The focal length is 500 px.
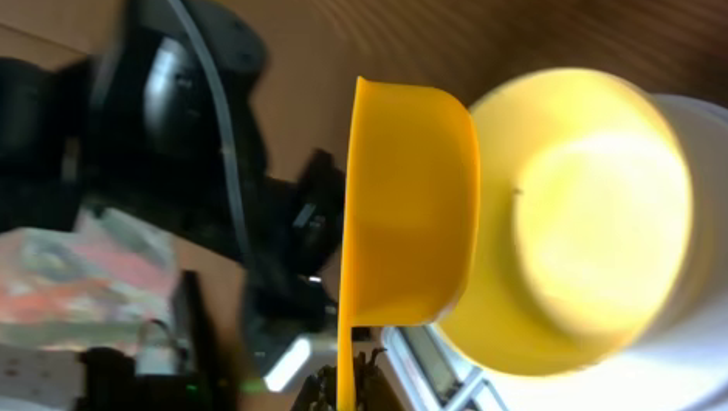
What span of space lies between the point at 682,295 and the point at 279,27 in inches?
22.60

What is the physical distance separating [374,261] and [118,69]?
7.07 inches

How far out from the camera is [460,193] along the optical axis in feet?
0.355

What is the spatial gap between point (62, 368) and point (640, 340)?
1.550 feet

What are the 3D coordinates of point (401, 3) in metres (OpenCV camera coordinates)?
(0.031, -0.171, 0.441)

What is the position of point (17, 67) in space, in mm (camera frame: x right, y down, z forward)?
(-172, -69, 241)

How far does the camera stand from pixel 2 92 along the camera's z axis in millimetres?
229

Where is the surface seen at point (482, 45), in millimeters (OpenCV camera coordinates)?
(80, -108, 355)

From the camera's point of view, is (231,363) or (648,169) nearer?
(648,169)

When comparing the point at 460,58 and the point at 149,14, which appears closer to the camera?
the point at 149,14

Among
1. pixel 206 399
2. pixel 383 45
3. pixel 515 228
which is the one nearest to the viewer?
pixel 515 228

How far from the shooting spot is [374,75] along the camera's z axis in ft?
1.482

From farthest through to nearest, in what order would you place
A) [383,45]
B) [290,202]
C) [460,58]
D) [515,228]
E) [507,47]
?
[383,45] > [460,58] > [507,47] > [290,202] > [515,228]

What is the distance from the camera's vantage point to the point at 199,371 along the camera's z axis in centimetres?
55.9

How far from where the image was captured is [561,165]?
0.237 metres

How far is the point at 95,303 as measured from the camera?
43.60 inches

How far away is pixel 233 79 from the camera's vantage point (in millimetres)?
224

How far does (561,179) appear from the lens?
0.775 feet

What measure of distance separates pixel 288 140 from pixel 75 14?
19.45 inches

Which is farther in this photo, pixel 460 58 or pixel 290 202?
pixel 460 58

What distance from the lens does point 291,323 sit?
0.780ft

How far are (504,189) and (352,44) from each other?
0.956 ft

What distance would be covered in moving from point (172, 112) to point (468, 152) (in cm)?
17.2
